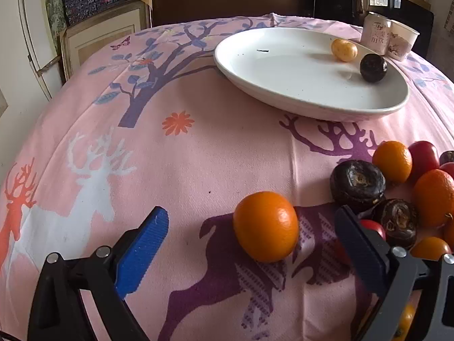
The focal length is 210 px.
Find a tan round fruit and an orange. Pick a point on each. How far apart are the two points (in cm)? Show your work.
Tan round fruit: at (346, 50), depth ≈ 26.6 cm
Orange: at (265, 222), depth ≈ 9.9 cm
Offset across the image ≈ 23.5 cm
Depth offset = 26.6 - 9.9 = 16.7 cm
Distance = sqrt(offset across the image^2 + depth offset^2) = sqrt(23.5^2 + 16.7^2) = 28.8 cm
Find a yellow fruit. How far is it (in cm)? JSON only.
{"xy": [392, 157], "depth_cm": 13.0}
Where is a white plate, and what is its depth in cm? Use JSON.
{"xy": [290, 69], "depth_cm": 26.1}
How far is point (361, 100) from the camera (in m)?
0.213
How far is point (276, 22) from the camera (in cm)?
42.1
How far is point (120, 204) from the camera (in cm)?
13.2
